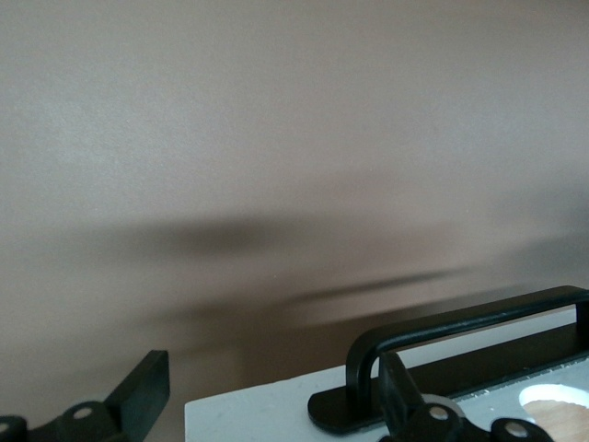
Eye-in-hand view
Depth to pixel (94, 322), please. Measure in m. Leave out the unit.
0.26
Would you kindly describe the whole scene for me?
A plain, slightly shiny beige-grey surface with blurry dark shadows or reflections fills most of the view. At the lower right is a white, flat-faced object with a black handle on it. Black gripper fingers reach in from the bottom edge.
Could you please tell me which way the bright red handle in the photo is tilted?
The handle is actually black, rising towards the right.
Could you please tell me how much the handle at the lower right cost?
Sorry, the photo can't show its price.
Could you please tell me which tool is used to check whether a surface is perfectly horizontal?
A spirit level.
